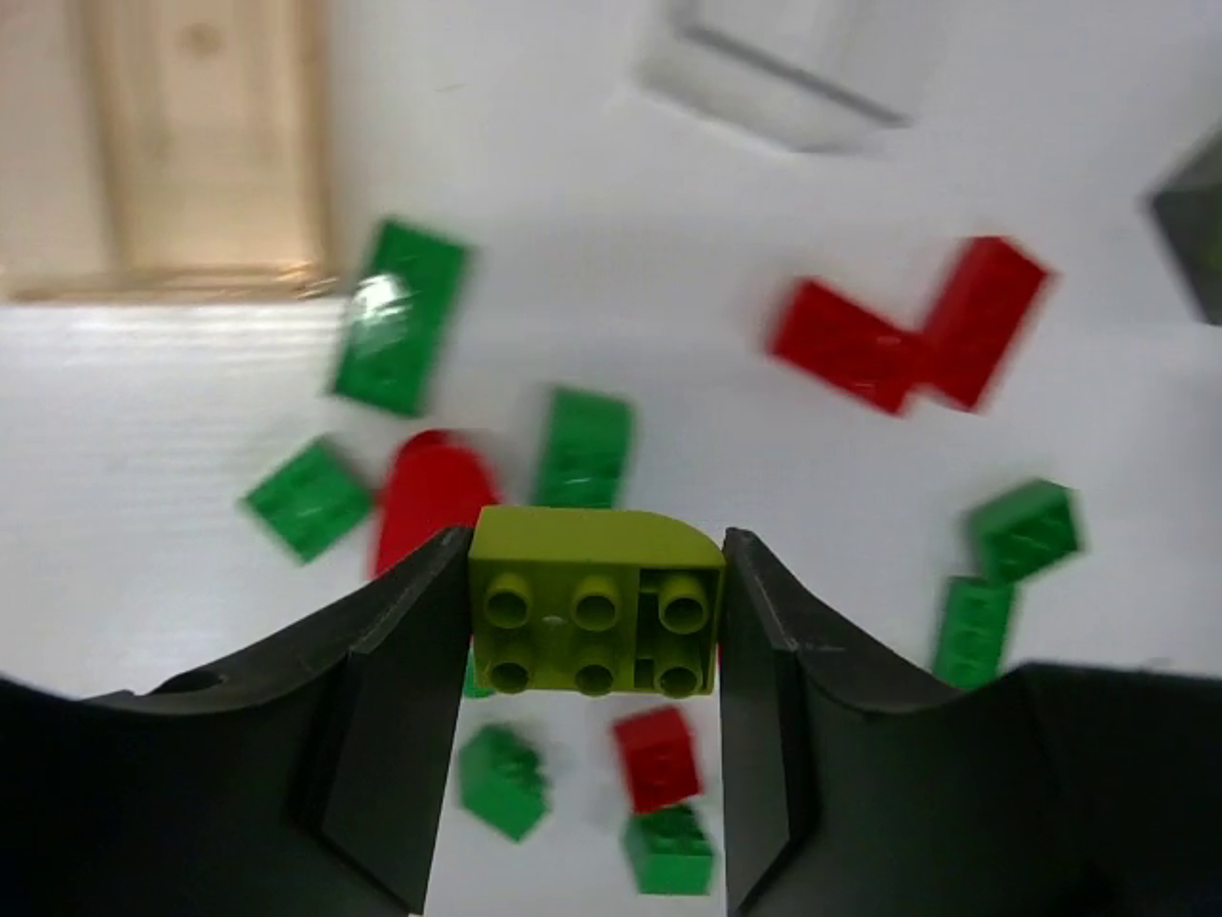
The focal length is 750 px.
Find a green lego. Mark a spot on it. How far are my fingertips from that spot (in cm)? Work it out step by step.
Where the fingertips would meet: at (580, 549), depth ~ 14.9 cm
Green lego: at (596, 602), depth ~ 13.4 cm
Forward = object depth - fingertip depth = 13.4 - 14.9 = -1.5 cm
Right of the fingertips ~ 0.4 cm
Down from the fingertips ~ 0.8 cm
Straight-line distance = sqrt(forward**2 + right**2 + down**2) = sqrt((-1.5)**2 + 0.4**2 + 0.8**2) = 1.7 cm
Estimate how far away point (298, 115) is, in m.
0.242
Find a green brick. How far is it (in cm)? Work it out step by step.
Position in the image: (312, 501)
Edges: (276, 533), (347, 470)
Span in pixels = sqrt((347 - 276)**2 + (533 - 470)**2) = 95 px
Physical span ~ 3.2 cm
Distance from the camera = focal length * physical span / span in pixels = 750 * 3.2 / 95 = 25.3 cm
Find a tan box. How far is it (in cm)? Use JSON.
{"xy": [163, 123], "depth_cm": 23.4}
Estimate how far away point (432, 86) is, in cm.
25.0
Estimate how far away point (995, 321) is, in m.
0.295
